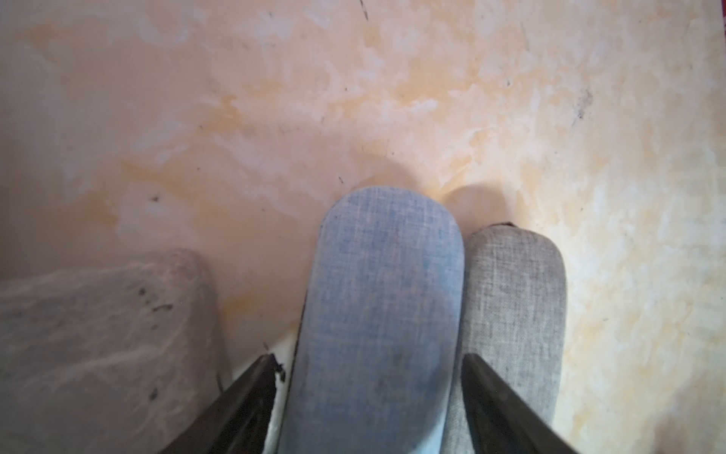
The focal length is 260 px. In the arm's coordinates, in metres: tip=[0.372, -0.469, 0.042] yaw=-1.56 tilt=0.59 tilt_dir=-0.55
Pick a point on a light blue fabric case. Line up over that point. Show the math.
Light blue fabric case: pixel (377, 298)
Where the gripper would land: (365, 368)
Gap right in the image ≈ 0.001 m
Gap up in the image ≈ 0.027 m
Image right, in the arm's axes = (cos(yaw), sin(yaw)) = (cos(-1.56), sin(-1.56)) = (0.011, -1.000)
Image up, in the arm's axes = (-sin(yaw), cos(yaw)) = (1.000, 0.011)
Move = gap right × image right + gap up × image up = 0.001 × (0.011, -1.000) + 0.027 × (1.000, 0.011) = (0.027, -0.001) m
Goal = tip + move = (0.372, -0.469) + (0.027, -0.001) = (0.399, -0.470) m
Length of the move = √(0.027² + (-0.001)²) = 0.027 m
Lined up to begin with (within 0.02 m)? 0.027 ≥ 0.02, so no
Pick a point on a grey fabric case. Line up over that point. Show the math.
Grey fabric case: pixel (515, 298)
Where the gripper would land: (365, 368)
Gap right in the image ≈ 0.064 m
Gap up in the image ≈ 0.021 m
Image right, in the arm's axes = (cos(yaw), sin(yaw)) = (cos(-1.56), sin(-1.56)) = (0.011, -1.000)
Image up, in the arm's axes = (-sin(yaw), cos(yaw)) = (1.000, 0.011)
Move = gap right × image right + gap up × image up = 0.064 × (0.011, -1.000) + 0.021 × (1.000, 0.011) = (0.022, -0.064) m
Goal = tip + move = (0.372, -0.469) + (0.022, -0.064) = (0.394, -0.533) m
Length of the move = √(0.022² + (-0.064)²) = 0.068 m
Lined up to begin with (within 0.02 m)? 0.068 ≥ 0.02, so no
